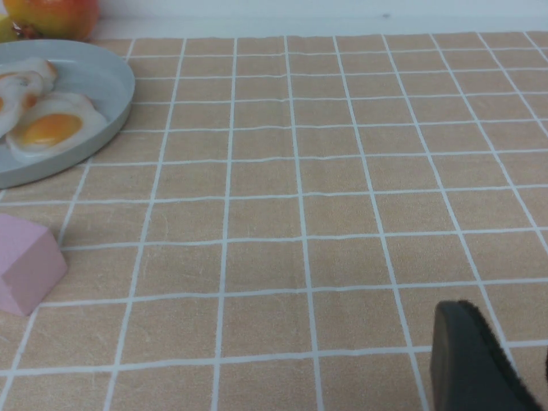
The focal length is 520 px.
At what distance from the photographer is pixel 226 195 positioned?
0.34 m

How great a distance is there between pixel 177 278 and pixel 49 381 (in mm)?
78

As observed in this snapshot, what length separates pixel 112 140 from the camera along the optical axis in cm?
38.7

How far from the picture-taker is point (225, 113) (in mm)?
410

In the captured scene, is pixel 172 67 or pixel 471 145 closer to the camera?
pixel 471 145

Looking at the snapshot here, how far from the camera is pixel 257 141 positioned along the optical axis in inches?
15.02

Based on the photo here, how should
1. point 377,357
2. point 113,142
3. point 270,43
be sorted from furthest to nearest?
point 270,43, point 113,142, point 377,357

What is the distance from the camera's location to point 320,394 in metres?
0.23

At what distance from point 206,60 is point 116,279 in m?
0.25

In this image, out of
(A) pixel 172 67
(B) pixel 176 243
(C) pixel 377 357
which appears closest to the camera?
(C) pixel 377 357

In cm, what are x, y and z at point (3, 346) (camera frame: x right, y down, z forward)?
(-13.2, 6.9, 26.1)

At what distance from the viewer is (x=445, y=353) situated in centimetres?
9.0

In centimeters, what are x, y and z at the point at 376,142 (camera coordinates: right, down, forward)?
(7.5, -4.6, 37.5)

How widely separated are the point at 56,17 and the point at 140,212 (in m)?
0.24

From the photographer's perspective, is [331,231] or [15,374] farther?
[331,231]

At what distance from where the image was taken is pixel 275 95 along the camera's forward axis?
428 millimetres

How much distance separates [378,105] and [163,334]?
25.1cm

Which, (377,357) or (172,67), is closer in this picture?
(377,357)

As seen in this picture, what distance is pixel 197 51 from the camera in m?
0.49

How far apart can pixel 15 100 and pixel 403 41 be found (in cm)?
34.0

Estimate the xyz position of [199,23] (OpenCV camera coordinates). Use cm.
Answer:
(-7.5, -18.4, 53.6)

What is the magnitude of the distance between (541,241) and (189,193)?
0.22m

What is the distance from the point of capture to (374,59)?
18.57 inches
